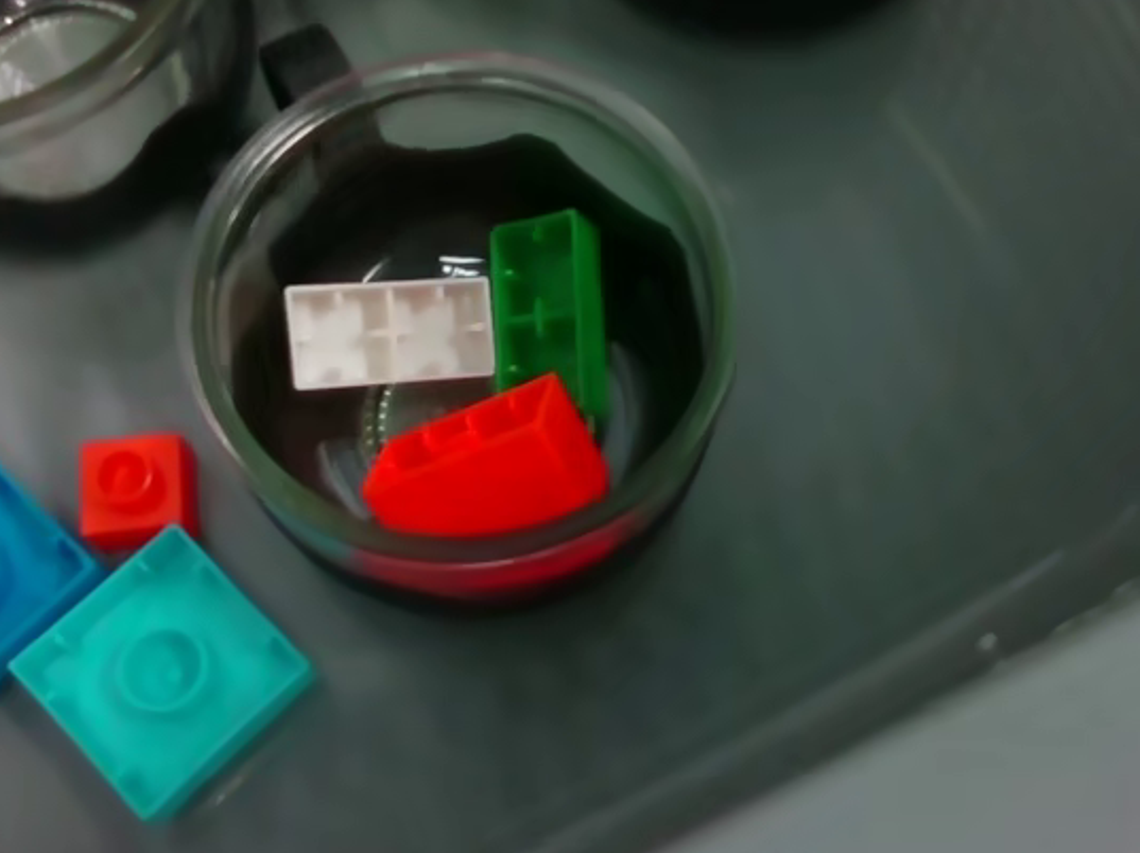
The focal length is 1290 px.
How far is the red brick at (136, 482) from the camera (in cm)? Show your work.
Real size ≈ 1.7 cm
Edge pixels: (133, 436), (141, 544)
Apparent size = √((141 - 133)² + (544 - 436)²) = 108 px
Depth = focal length × real size / apparent size = 1290 × 1.7 / 108 = 20.3 cm
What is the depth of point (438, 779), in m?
0.198
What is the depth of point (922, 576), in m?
0.209
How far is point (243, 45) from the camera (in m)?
0.216
